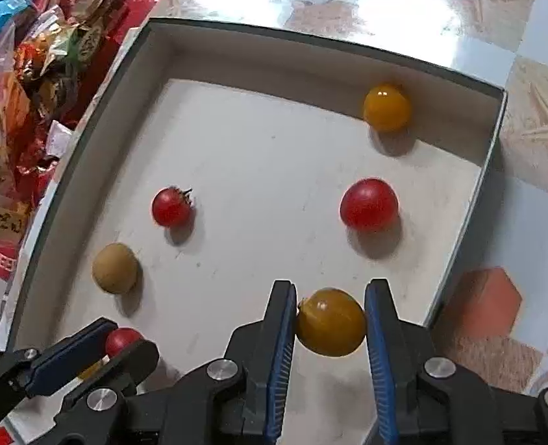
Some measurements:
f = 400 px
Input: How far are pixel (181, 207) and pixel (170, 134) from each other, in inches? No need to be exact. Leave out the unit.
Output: 2
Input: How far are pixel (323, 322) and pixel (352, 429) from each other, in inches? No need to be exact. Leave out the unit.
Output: 3
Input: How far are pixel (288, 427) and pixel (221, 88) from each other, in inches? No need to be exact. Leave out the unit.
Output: 7
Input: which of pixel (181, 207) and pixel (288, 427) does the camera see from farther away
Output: pixel (181, 207)
